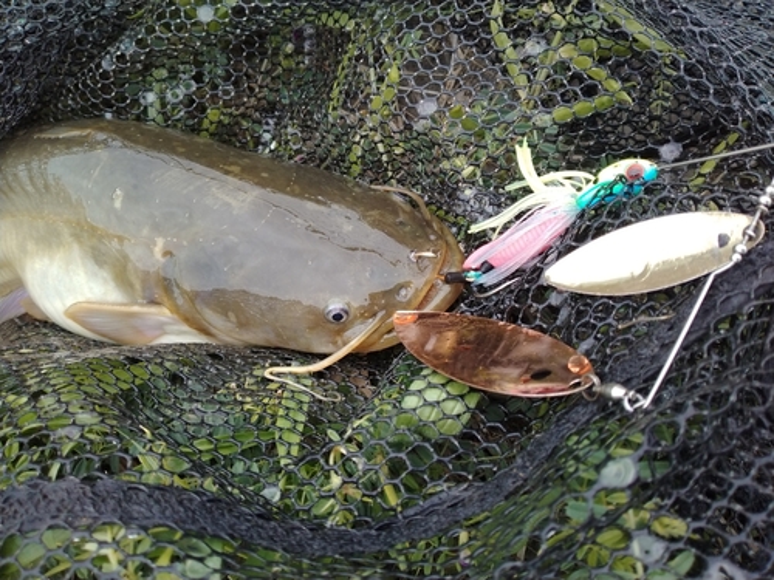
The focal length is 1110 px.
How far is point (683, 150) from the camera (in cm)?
34.5
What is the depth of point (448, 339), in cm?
31.3
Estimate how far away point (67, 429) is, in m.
0.302
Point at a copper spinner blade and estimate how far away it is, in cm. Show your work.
Pixel: (493, 354)
Endpoints: (395, 328), (590, 381)
Apparent size = sqrt((590 - 395)^2 + (381 - 328)^2) = 202 px
True size ≈ 5.6 cm
Depth = focal length * true size / apparent size = 1110 * 5.6 / 202 = 30.8 cm
